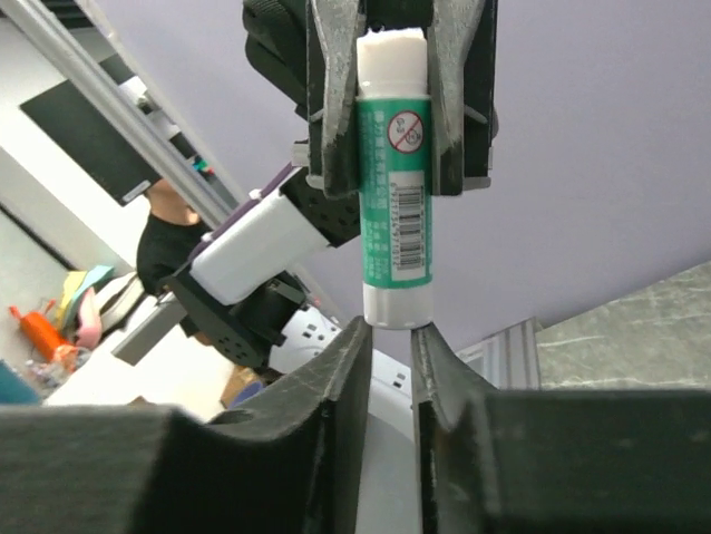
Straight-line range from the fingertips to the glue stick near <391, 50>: 0.078 m.
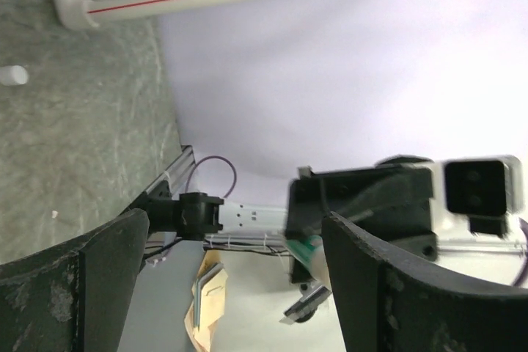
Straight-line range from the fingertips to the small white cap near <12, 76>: 0.327 m.
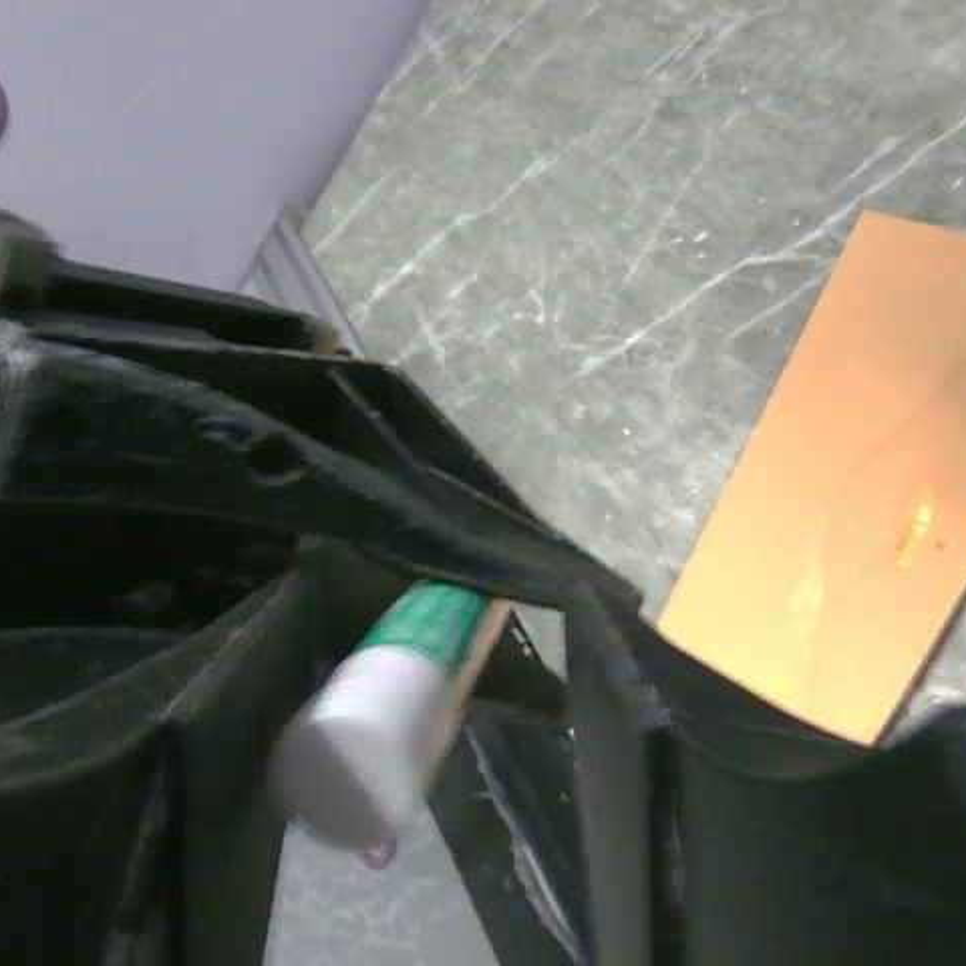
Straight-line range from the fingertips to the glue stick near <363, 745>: 0.041 m.
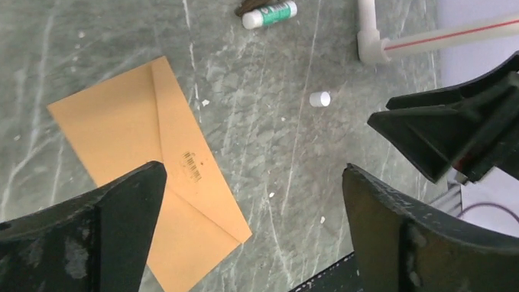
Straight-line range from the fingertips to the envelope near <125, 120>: 0.192 m.
